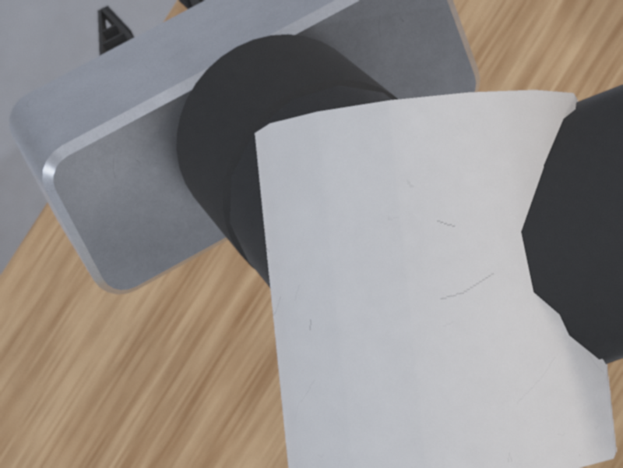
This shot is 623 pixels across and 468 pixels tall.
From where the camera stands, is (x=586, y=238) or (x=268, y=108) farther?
(x=268, y=108)

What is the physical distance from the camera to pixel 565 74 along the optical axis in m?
0.778

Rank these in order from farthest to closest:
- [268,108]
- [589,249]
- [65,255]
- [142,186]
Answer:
[65,255], [142,186], [268,108], [589,249]

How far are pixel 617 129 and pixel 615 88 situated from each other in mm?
23

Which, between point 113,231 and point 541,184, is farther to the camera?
point 113,231

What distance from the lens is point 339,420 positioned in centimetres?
39.4

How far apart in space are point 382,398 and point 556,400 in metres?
0.040

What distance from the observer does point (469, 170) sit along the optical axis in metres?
0.386

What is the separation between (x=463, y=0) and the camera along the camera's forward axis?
30.70 inches

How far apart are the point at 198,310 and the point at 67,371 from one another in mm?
65

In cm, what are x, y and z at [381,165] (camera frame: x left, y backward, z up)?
(-1.6, -38.8, 1.5)

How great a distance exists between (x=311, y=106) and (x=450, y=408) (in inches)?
4.41

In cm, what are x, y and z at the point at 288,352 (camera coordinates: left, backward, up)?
(0.5, -41.0, -2.8)

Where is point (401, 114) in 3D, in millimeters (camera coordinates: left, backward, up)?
(-20, -387, 27)

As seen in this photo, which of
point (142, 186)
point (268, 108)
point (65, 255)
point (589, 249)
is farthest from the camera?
point (65, 255)

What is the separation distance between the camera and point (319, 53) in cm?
49.9

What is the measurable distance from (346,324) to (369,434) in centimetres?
2.6

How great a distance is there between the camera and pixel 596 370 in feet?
1.322

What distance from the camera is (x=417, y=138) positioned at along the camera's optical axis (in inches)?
15.21

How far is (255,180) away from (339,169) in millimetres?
69

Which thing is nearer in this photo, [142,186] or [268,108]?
[268,108]

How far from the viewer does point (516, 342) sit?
387 mm

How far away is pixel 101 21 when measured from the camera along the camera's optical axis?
0.649m
